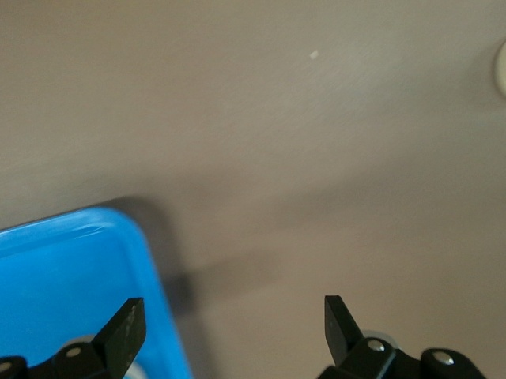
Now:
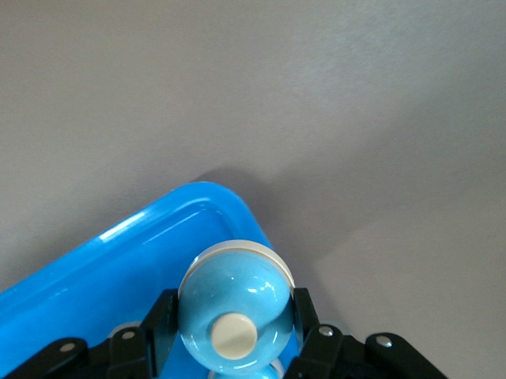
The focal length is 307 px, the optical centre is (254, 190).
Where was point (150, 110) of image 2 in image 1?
[80, 129]
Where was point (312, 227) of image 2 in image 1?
[202, 265]
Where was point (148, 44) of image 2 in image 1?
[93, 72]
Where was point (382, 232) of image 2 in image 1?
[260, 283]
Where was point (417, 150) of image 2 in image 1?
[303, 223]
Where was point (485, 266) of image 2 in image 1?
hidden
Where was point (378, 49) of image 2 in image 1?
[290, 134]
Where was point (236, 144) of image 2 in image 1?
[152, 180]
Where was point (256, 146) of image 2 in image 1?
[169, 186]
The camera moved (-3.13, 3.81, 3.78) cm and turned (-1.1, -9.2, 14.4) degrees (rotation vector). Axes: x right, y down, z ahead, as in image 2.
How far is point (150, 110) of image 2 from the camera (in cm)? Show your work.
Same point in image 1: (80, 129)
Lens distortion: small
Without the rotation = (80, 129) rotated by (1.1, 9.2, -14.4) degrees = (130, 164)
Shift in y = 164 - 110 = 54 px
Pixels from centre = 164 - 190 = -26 px
Depth = (focal length * move down - pixels from centre * move ahead) / shift = (307 * 3.81 - (-26) * 3.78) / 54 = (1169.67 - (-98.28)) / 54 = 1267.95 / 54 = 23.5 cm
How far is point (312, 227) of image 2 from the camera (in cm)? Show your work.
Same point in image 1: (202, 265)
Lens distortion: small
Without the rotation = (202, 265) rotated by (1.1, 9.2, -14.4) degrees = (271, 262)
Shift in x = 271 - 312 = -41 px
Pixels from centre = 271 - 254 = 17 px
Depth = (focal length * move right - pixels from centre * move ahead) / shift = (307 * (-3.13) - 17 * 3.78) / (-41) = (-960.91 - 64.26) / (-41) = -1025.17 / (-41) = 25.0 cm
